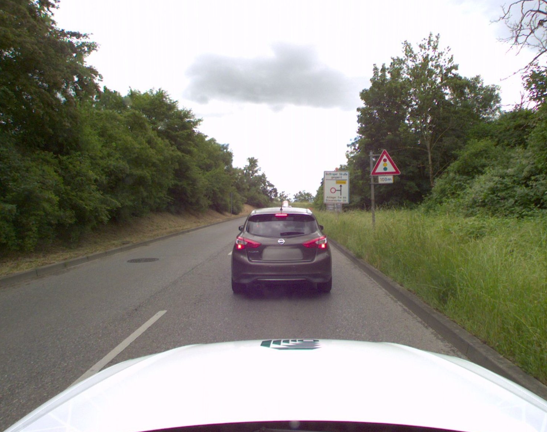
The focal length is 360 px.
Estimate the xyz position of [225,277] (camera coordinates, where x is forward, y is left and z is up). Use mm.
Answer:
(7834, 1033, -1300)

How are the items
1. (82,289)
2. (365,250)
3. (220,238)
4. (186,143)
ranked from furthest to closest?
(186,143)
(220,238)
(365,250)
(82,289)

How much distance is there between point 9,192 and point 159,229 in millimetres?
10096

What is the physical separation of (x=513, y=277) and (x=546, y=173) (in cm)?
1200

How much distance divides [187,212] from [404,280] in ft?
85.1

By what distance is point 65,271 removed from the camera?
864cm

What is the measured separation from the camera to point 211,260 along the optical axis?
10186 mm

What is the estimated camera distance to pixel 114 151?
14.9 metres

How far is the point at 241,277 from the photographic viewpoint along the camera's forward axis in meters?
5.93

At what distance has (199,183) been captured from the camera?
94.7 feet

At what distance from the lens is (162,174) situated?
17435mm

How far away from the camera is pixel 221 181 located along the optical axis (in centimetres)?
3472

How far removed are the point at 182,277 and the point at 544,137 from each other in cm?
1451

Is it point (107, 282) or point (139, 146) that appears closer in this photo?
point (107, 282)

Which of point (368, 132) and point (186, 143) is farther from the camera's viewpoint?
point (368, 132)

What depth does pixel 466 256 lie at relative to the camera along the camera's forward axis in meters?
5.20

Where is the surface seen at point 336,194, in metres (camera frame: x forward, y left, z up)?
(22.11, -3.97, 1.33)

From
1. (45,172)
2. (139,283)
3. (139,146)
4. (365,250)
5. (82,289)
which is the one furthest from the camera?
(139,146)

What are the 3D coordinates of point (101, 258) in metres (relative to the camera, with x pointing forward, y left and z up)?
(10.57, 4.96, -1.21)

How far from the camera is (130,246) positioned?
1280 centimetres

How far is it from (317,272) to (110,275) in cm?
492

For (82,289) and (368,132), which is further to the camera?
(368,132)

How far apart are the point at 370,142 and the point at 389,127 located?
2182mm
